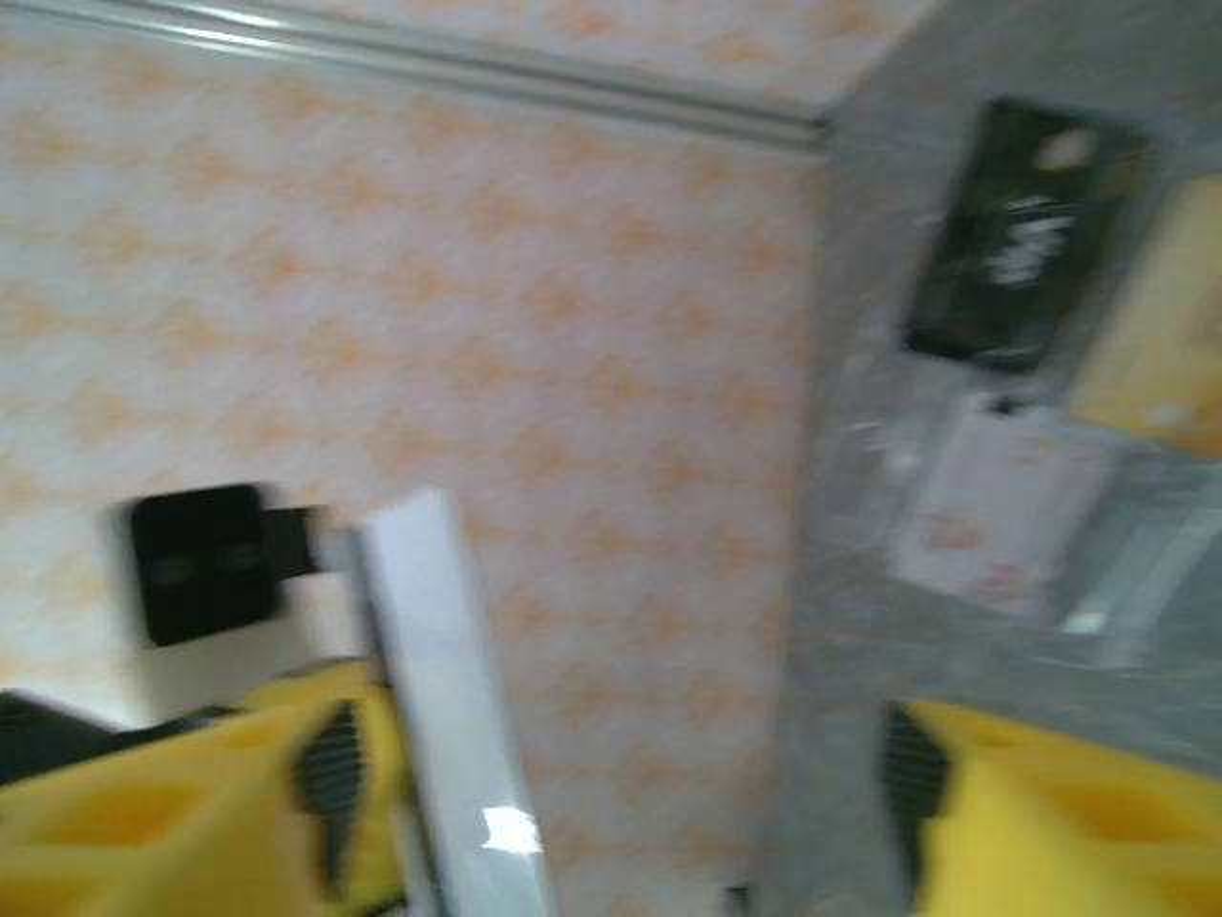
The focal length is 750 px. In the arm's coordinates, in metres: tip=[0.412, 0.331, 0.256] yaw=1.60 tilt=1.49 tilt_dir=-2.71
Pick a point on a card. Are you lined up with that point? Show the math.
Card: pixel (997, 505)
Going straight down, the gripper lands: right of the image
Gap right in the image ~ -0.117 m
Gap up in the image ~ 0.148 m
Image right, in the arm's axes = (cos(yaw), sin(yaw)) = (cos(1.60), sin(1.60)) = (-0.029, 1.000)
Image up, in the arm's axes = (-sin(yaw), cos(yaw)) = (-1.000, -0.029)
Move = gap right * image right + gap up * image up = -0.117 * (-0.029, 1.000) + 0.148 * (-1.000, -0.029) = (-0.145, -0.121) m
Goal = tip + move = (0.412, 0.331) + (-0.145, -0.121) = (0.267, 0.210) m
Distance to move = sqrt((-0.145)**2 + (-0.121)**2) = 0.189 m
Lined up (within 0.02 m)? 0.189 >= 0.02, so no
